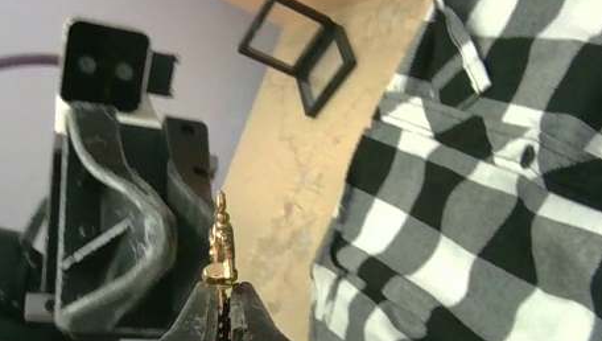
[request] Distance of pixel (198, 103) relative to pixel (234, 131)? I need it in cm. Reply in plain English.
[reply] The distance of pixel (234, 131) from pixel (198, 103) is about 5.9 cm.
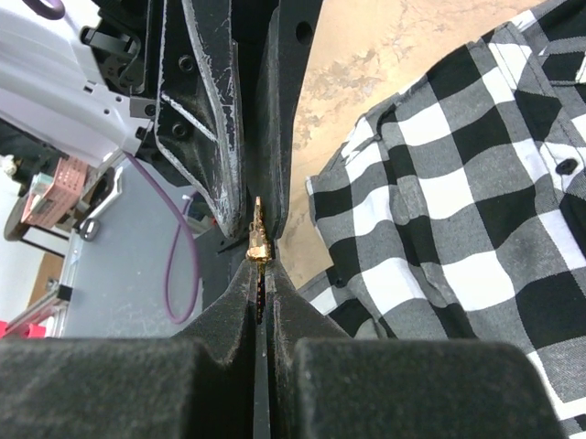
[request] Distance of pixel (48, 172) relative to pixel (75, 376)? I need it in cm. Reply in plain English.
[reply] The distance of pixel (75, 376) from pixel (48, 172) is about 135.9 cm.
